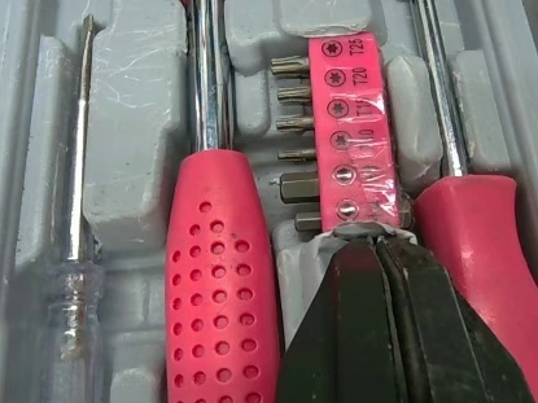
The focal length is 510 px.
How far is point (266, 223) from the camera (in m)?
0.111
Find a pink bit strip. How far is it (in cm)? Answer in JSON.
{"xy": [351, 110], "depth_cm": 11.1}
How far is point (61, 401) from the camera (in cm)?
9.6
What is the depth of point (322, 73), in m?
0.114
